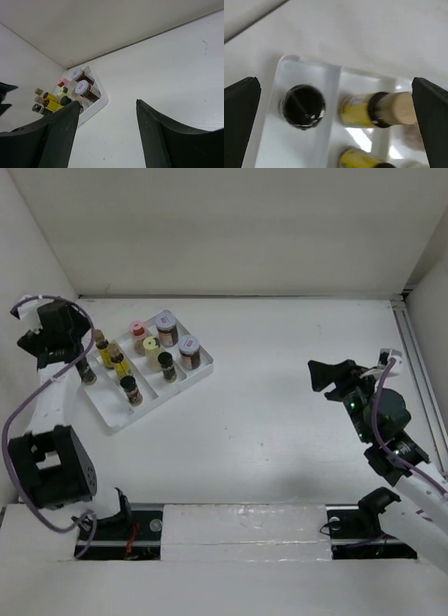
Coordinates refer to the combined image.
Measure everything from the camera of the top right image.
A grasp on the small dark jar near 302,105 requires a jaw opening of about 4 cm.
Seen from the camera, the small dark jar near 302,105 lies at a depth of 25 cm.
